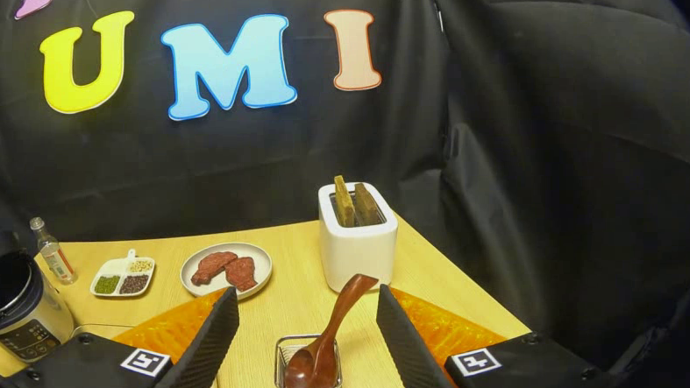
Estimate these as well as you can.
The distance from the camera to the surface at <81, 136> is 19.1in.
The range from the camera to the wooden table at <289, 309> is 17.8in.
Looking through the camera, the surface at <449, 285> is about 19.6in away.
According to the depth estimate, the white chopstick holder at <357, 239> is 17.2in from the camera.
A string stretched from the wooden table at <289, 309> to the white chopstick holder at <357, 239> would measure 7.5in.
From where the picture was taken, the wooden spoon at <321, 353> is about 10.4in away.
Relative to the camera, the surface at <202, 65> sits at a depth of 23.3in.
